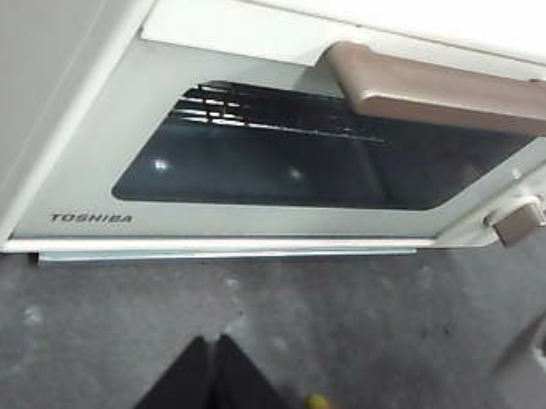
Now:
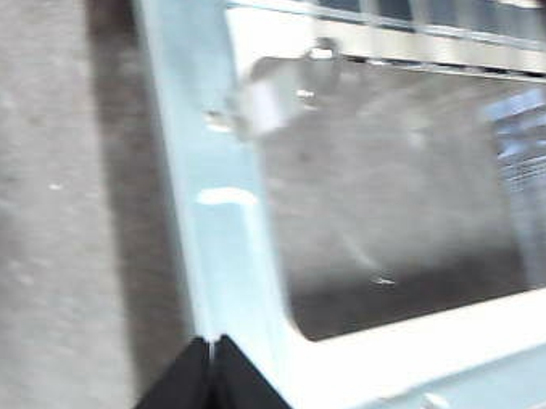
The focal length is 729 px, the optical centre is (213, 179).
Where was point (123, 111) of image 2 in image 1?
[27, 350]
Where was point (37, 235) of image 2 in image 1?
out of view
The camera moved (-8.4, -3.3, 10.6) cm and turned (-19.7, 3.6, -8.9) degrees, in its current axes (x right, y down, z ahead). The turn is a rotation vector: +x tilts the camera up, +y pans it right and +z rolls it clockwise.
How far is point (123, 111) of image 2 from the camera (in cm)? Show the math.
In image 1: (27, 350)
Lens distortion: small
With the camera's turn undone = (27, 350) rotated by (19.7, -3.6, 8.9) degrees = (-25, 63)
Parallax in x = -25 - 123 = -148 px
Pixels from centre = -25 - 213 = -238 px
Depth = (focal length * move right - pixels from centre * move ahead) / parallax = (729 * (-8.4) - (-238) * 10.6) / (-148) = (-6123.6 - (-2522.8)) / (-148) = -3600.8 / (-148) = 24.3 cm
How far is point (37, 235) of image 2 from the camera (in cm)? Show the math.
In image 1: out of view, so can't triangulate
Estimated depth ~ 21.1 cm
